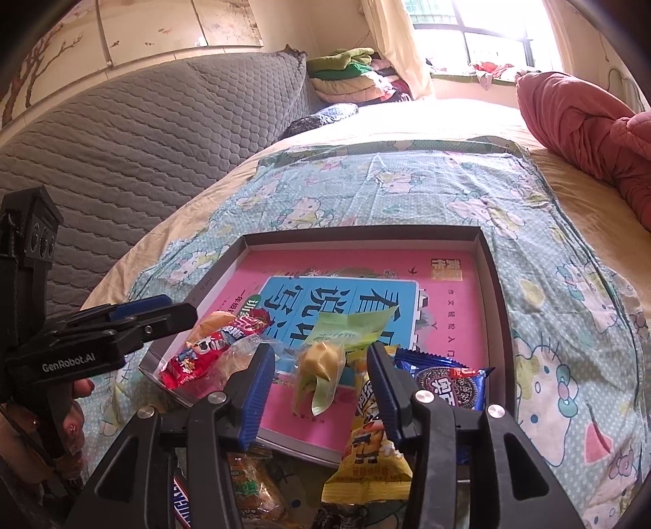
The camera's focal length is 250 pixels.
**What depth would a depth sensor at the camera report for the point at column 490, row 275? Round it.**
0.18 metres.

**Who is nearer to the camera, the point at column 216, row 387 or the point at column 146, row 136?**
The point at column 216, row 387.

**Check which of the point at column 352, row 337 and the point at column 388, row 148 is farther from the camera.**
The point at column 388, row 148.

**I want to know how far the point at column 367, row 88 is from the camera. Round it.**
1.28 metres.

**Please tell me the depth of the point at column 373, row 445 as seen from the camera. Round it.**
0.09 metres.

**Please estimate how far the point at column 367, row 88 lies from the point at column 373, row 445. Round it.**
1.85 metres.

